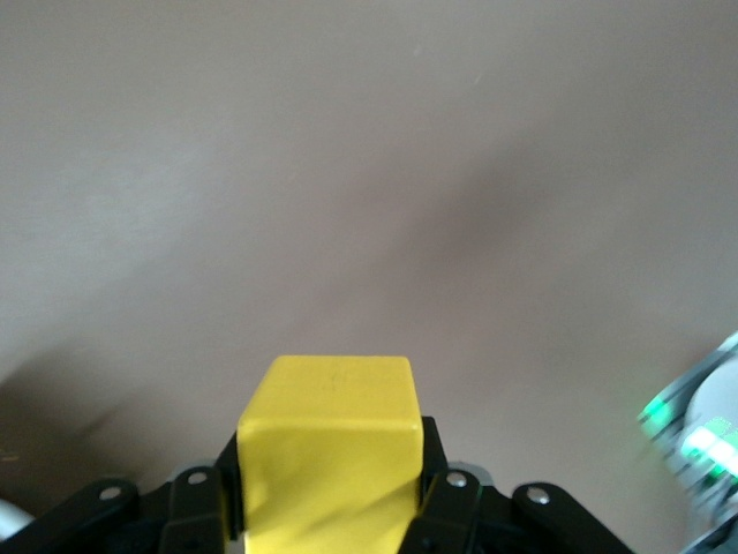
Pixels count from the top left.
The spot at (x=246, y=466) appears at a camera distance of 12.5 cm.
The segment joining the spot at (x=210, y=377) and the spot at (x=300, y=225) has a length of 18.9 cm.
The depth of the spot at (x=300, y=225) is 45.0 cm.
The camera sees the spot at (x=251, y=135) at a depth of 42.3 cm.
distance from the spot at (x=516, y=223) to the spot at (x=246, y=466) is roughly 42.5 cm
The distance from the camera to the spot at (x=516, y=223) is 48.6 cm.
